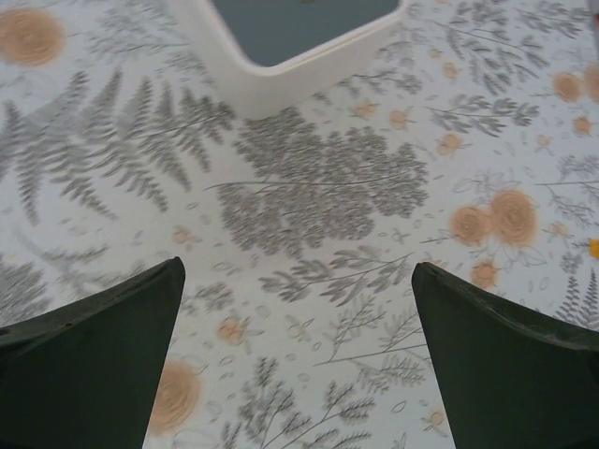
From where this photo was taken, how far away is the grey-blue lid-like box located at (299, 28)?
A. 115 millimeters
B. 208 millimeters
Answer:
B. 208 millimeters
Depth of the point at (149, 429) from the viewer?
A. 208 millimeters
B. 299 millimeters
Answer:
A. 208 millimeters
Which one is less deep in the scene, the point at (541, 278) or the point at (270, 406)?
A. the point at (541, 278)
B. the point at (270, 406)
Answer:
B. the point at (270, 406)
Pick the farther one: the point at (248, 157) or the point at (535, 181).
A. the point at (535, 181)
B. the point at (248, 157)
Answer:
A. the point at (535, 181)
